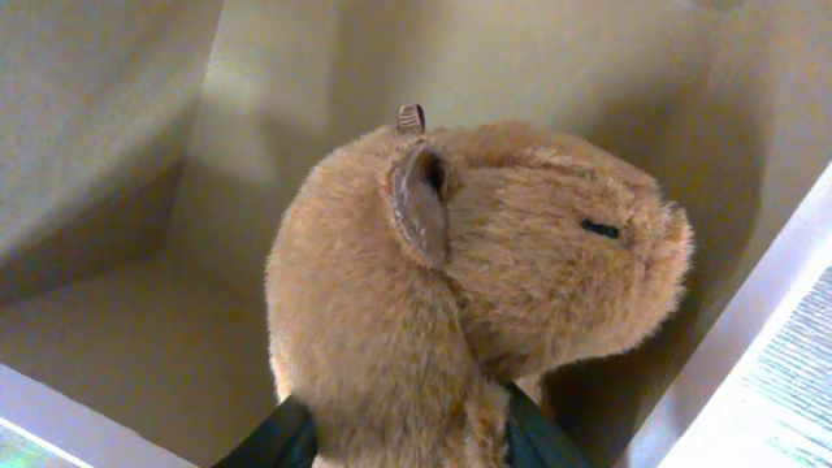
Aligning the TCP with the brown plush animal at [481, 299] requires a shift to the right.
